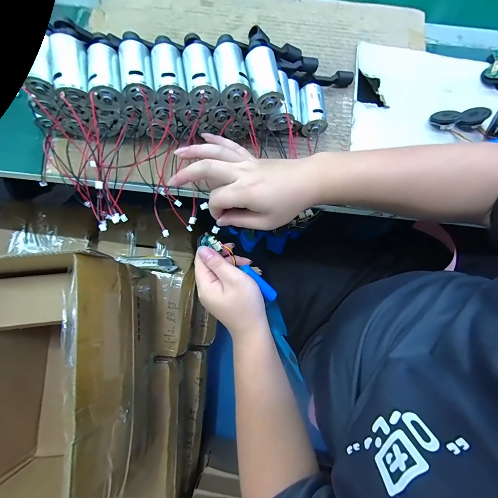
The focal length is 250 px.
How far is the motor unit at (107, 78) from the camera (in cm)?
29.0
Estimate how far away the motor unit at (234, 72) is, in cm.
29.7
